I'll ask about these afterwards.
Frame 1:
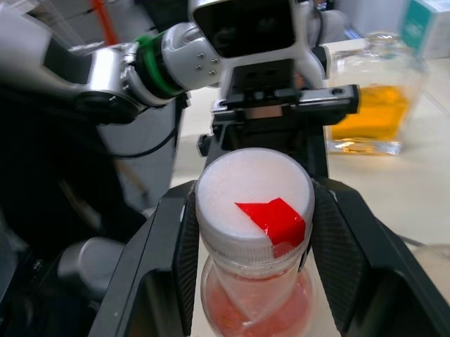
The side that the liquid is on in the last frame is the right.
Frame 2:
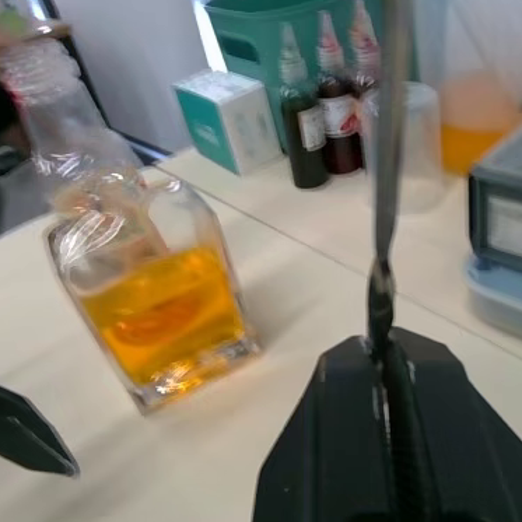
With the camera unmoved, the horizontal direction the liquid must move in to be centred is right.
